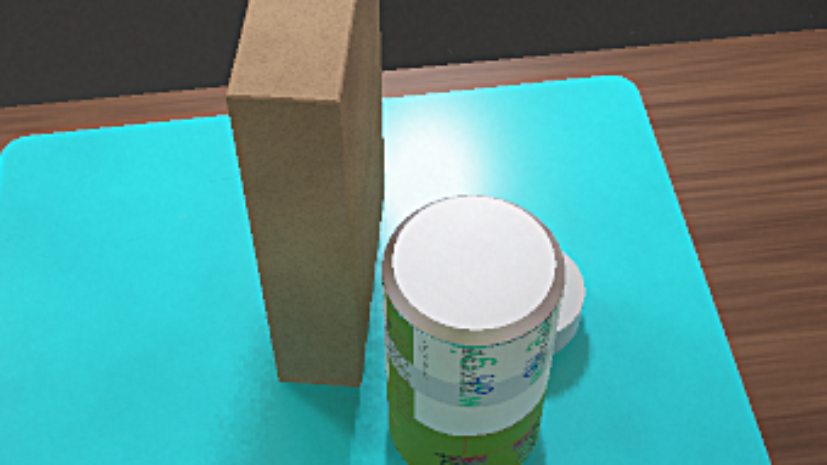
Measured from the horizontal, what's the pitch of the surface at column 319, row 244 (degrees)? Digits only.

90

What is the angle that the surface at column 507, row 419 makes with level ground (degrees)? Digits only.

90

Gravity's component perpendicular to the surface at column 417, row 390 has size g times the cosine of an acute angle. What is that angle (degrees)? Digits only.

90

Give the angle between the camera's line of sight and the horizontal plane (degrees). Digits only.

53

